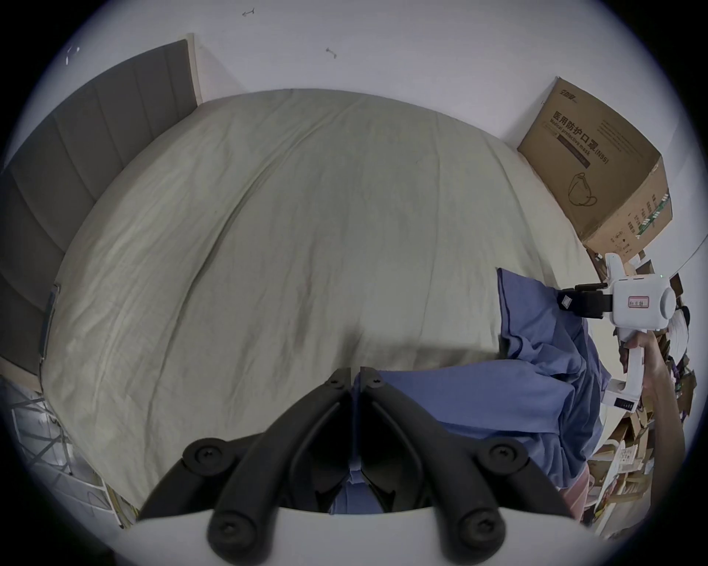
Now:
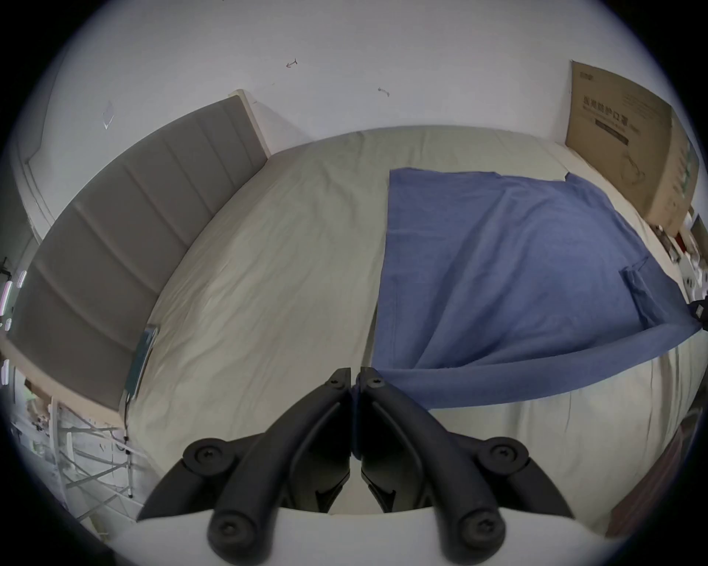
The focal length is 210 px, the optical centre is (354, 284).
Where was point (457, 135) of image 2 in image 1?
[391, 108]
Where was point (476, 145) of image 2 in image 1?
[405, 121]
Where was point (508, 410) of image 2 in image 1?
hidden
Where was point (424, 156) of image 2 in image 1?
[334, 121]
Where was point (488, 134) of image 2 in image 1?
[429, 115]
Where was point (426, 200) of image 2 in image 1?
[299, 166]
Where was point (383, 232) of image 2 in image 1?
[235, 197]
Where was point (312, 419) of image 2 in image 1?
on the gripper
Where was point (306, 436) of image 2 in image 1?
on the gripper
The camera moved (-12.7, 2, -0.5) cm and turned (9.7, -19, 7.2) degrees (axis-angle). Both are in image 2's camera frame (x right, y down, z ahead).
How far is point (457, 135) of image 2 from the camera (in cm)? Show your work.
In image 1: (391, 108)
Lens distortion: too large to triangulate
Depth: about 55.5 cm
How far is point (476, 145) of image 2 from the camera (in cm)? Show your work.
In image 1: (405, 121)
Lens distortion: too large to triangulate
Depth: about 47.7 cm
